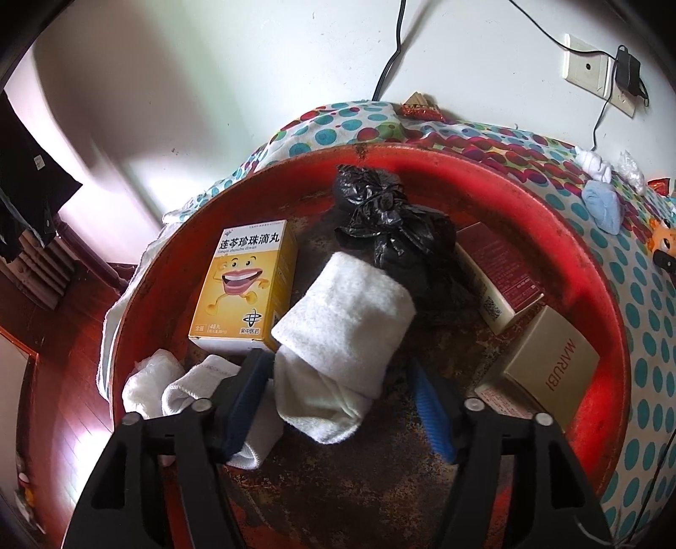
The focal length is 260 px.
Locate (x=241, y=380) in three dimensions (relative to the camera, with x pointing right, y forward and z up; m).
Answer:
(-0.036, 0.089, -0.036)

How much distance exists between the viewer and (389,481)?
10.2 cm

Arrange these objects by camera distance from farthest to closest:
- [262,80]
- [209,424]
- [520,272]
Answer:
[262,80] → [520,272] → [209,424]

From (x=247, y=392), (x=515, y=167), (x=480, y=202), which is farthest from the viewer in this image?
(x=515, y=167)

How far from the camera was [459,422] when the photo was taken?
6.9 cm

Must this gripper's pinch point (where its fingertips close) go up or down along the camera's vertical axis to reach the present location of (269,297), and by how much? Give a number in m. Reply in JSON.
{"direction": "up", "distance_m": 0.029}

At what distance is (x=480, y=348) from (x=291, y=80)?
0.43 m

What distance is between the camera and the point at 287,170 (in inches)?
8.14

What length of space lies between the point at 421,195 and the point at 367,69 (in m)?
0.25

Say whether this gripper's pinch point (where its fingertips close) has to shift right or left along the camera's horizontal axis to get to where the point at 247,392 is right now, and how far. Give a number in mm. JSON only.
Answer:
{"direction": "left", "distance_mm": 33}

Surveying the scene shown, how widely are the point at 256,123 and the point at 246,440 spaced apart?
0.47 m

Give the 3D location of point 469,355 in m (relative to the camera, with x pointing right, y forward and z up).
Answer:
(0.076, 0.131, -0.039)

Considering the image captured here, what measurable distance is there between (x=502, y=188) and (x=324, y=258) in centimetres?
14.8

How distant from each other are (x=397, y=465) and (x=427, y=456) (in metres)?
0.02

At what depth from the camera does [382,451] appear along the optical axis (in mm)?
111

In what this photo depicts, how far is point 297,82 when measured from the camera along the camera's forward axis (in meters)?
0.31

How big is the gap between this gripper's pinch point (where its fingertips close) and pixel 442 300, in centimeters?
6.5

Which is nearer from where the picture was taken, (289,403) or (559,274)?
(289,403)

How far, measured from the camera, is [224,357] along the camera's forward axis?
14.0 cm

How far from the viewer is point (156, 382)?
0.366 feet

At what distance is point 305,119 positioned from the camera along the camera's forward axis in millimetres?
294

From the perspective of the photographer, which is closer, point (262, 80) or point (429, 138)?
point (429, 138)

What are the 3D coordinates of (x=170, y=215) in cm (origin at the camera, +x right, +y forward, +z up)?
(-40.3, 51.9, 17.2)

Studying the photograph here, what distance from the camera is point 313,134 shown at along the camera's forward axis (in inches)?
10.44

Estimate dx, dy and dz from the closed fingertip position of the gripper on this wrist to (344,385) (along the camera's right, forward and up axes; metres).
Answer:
(0.003, -0.035, -0.003)

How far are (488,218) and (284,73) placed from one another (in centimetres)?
36.1
